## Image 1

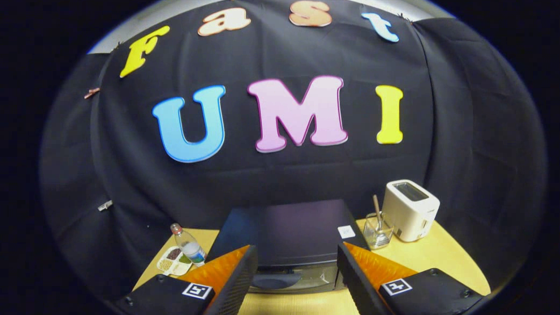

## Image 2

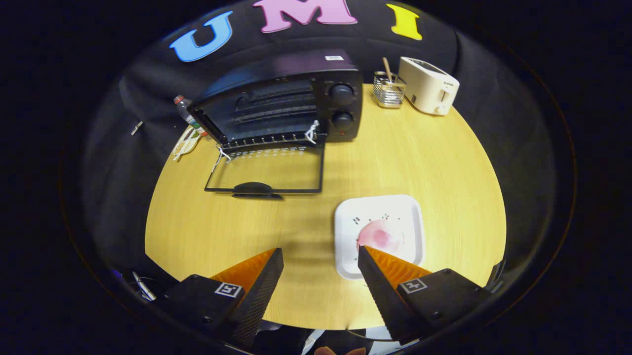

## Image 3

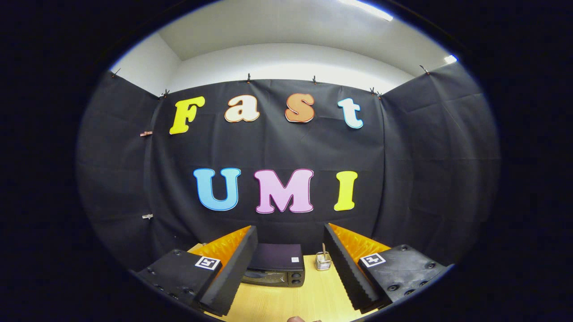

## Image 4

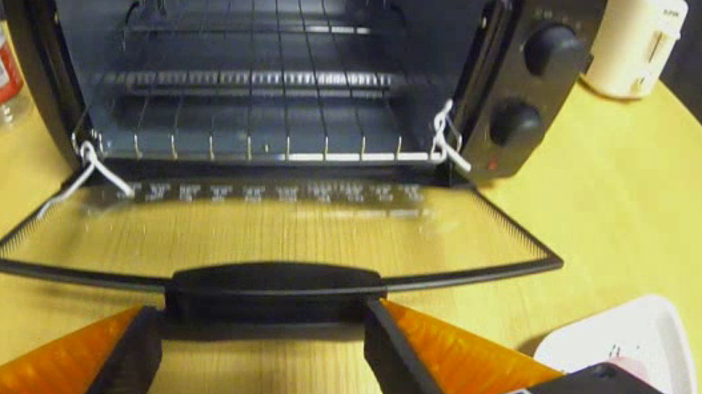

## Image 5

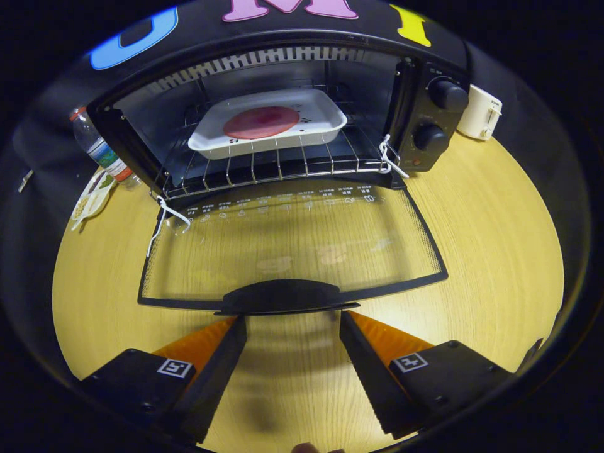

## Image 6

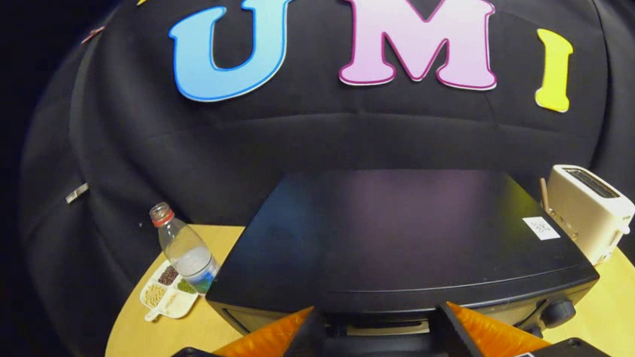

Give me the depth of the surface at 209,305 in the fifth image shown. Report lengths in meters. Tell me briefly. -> About 0.148m from the camera.
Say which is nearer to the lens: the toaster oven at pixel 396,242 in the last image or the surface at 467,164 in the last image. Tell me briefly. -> The toaster oven at pixel 396,242 in the last image is closest.
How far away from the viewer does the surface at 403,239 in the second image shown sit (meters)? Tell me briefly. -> 0.233m, roughly.
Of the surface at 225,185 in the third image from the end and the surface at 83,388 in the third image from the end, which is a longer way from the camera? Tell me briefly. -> The surface at 225,185 in the third image from the end sits farther back.
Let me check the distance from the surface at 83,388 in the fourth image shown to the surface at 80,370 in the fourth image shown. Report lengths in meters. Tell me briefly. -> Around 0.009m, point to point.
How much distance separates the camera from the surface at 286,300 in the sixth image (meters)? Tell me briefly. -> Maybe 0.142m.
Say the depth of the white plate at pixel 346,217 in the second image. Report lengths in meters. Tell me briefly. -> I'd estimate 0.269m.
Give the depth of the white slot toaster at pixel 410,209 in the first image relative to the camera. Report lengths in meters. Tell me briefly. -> Roughly 0.379m.
